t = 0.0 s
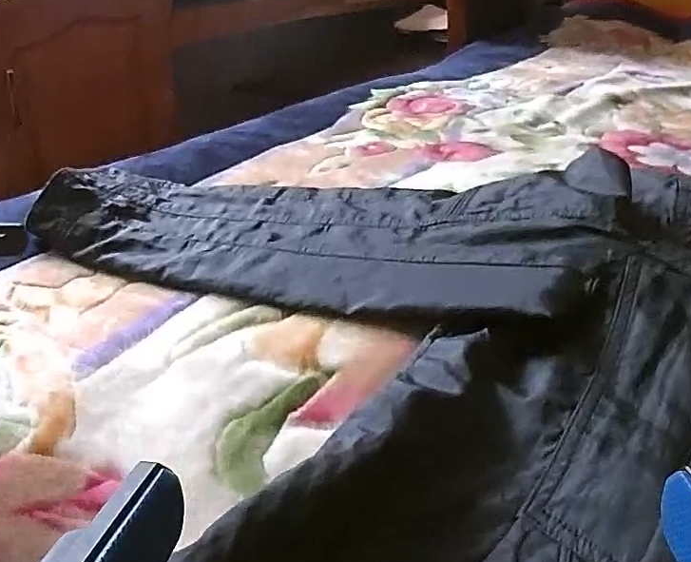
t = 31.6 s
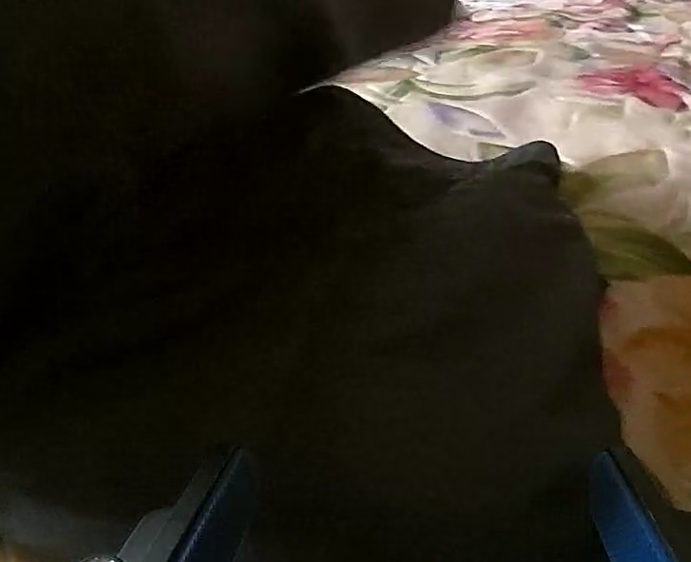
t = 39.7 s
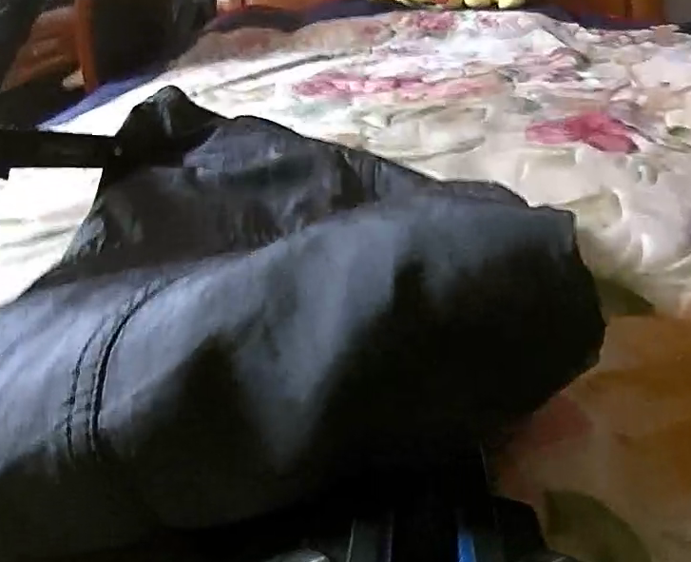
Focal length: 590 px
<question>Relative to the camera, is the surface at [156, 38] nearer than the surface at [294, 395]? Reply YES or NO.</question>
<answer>NO</answer>
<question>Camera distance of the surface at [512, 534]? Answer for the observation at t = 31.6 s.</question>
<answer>About 11.9 centimetres</answer>
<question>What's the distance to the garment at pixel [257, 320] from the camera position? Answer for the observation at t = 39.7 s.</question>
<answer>About 10.6 centimetres</answer>
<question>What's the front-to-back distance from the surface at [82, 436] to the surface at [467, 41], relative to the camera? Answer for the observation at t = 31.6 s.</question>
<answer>About 46.8 centimetres</answer>
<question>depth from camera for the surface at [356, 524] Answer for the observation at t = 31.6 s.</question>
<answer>About 12.2 centimetres</answer>
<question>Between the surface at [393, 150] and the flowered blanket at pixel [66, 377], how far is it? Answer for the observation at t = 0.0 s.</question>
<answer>About 39.2 centimetres</answer>
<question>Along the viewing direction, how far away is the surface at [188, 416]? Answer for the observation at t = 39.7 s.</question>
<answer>About 10.1 centimetres</answer>
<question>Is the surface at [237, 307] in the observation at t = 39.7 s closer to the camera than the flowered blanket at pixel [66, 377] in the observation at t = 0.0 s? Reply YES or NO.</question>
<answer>YES</answer>
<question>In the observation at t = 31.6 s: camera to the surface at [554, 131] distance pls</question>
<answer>About 34.5 centimetres</answer>
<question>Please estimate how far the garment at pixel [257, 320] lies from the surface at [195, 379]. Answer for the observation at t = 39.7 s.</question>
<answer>About 1.5 centimetres</answer>
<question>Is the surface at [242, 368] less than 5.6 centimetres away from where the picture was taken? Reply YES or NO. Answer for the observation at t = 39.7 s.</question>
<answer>NO</answer>
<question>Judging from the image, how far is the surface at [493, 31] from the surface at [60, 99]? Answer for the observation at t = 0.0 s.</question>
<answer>About 92.6 centimetres</answer>
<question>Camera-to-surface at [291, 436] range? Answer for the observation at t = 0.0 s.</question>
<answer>About 25.4 centimetres</answer>
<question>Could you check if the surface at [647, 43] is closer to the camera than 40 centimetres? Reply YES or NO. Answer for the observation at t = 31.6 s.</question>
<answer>NO</answer>
